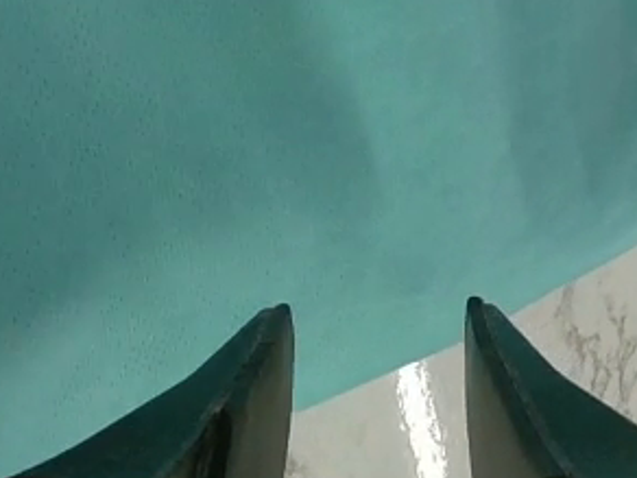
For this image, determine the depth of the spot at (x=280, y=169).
183 mm.
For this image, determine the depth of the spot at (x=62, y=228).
161 mm.
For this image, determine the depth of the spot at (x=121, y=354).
174 mm.
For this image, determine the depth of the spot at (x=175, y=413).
99 mm.
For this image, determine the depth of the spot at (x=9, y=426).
166 mm.
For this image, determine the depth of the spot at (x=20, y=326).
161 mm.
